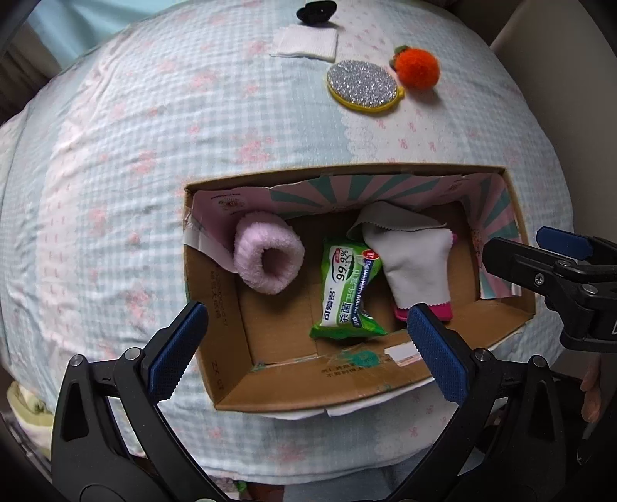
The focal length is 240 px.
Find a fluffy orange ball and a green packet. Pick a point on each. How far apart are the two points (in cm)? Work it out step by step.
Fluffy orange ball: at (416, 66), depth: about 26.0 cm
Green packet: at (348, 263), depth: about 21.9 cm
Offset in the image plane: about 30.3 cm
Depth offset = 26.0 - 21.9 = 4.1 cm
Straight-line distance = sqrt(offset in the image plane^2 + depth offset^2) = sqrt(30.3^2 + 4.1^2) = 30.6 cm
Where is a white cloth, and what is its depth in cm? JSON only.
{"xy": [296, 41], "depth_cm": 30.8}
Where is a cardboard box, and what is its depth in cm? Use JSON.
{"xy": [260, 360], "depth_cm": 22.7}
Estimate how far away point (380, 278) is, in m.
0.250
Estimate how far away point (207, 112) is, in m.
0.281
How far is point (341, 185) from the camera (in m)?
0.195
